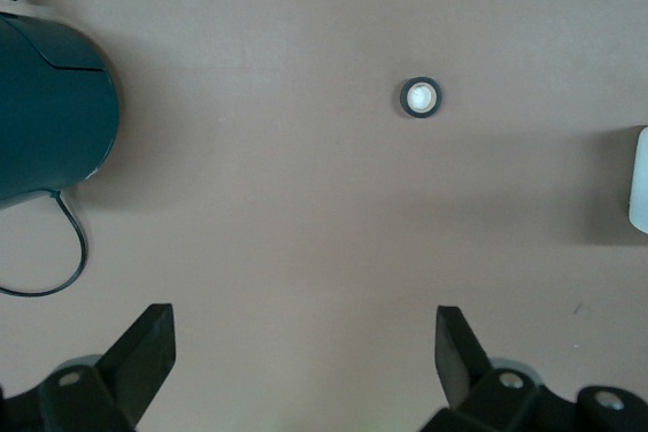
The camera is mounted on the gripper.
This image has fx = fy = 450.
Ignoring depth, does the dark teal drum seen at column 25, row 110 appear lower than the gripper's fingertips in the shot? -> No.
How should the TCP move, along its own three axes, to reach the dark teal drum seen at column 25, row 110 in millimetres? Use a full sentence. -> The three-part move needed to put the fingertips on the dark teal drum seen at column 25, row 110 is 291 mm to the left, 93 mm up and 276 mm forward.
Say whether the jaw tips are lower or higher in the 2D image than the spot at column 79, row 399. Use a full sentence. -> The jaw tips are higher in the 2D image.
